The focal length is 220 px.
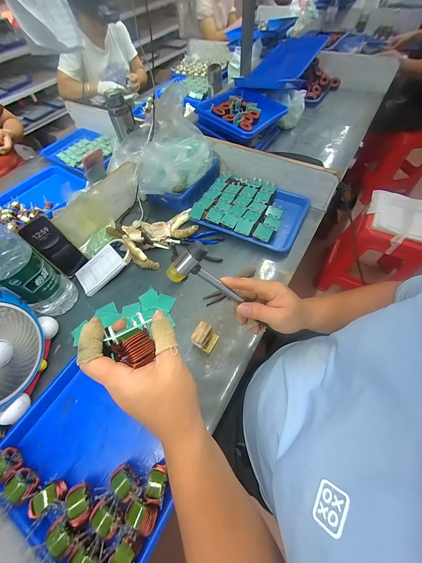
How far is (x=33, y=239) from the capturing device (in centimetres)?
54.5

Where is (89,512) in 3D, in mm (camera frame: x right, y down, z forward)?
(-195, 370, 346)

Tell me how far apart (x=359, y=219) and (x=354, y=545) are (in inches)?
52.40

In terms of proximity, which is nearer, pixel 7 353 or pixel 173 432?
pixel 173 432

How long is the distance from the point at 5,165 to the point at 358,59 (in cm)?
191.2

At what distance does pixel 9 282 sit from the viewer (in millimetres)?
430

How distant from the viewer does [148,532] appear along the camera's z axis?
0.325m

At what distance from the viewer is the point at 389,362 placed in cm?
22.8

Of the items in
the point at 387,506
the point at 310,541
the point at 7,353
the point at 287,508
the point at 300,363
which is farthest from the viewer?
the point at 7,353

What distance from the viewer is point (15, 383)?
424 millimetres

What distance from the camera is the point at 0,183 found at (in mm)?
952

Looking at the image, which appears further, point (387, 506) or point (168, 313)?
point (168, 313)

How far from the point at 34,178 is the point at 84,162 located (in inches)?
12.40

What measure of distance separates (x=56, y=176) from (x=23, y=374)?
2.579 ft

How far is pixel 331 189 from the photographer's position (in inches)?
25.42

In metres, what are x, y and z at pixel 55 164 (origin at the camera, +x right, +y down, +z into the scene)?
(-0.644, -0.487, 0.897)

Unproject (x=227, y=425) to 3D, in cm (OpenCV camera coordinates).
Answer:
(3.5, 30.5, 45.9)

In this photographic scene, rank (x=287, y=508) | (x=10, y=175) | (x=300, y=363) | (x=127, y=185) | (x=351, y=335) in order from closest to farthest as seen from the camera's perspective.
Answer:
1. (x=287, y=508)
2. (x=351, y=335)
3. (x=300, y=363)
4. (x=127, y=185)
5. (x=10, y=175)

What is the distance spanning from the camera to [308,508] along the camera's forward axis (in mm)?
183

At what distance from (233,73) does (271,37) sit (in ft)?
0.777

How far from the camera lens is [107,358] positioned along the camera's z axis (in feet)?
0.720

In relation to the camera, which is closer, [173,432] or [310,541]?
[310,541]

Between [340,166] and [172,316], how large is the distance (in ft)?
2.898
